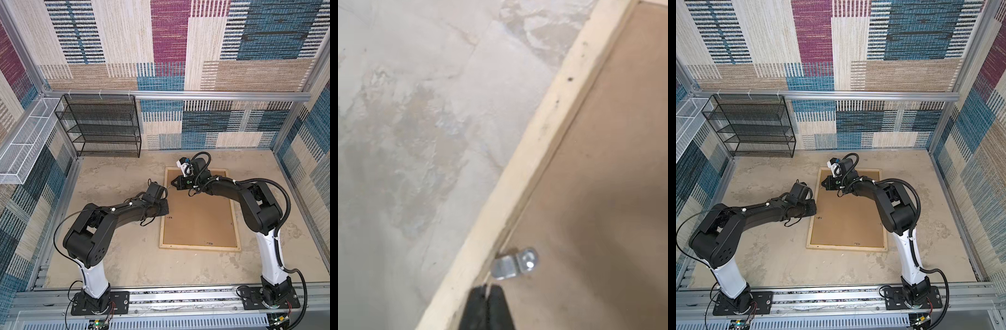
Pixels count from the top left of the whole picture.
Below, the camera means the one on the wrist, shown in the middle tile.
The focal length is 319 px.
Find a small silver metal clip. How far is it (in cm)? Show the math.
Position in the image: (515, 264)
Opposite edges: (490, 269), (538, 258)
Size in pixels = √((538 - 490)² + (269 - 258)²) = 49 px
Actual size ≈ 2.3 cm
Distance from the camera = focal length × actual size / size in pixels = 319 × 2.3 / 49 = 15.0 cm
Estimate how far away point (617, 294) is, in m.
0.119
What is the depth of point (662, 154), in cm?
12.2
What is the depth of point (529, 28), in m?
0.182
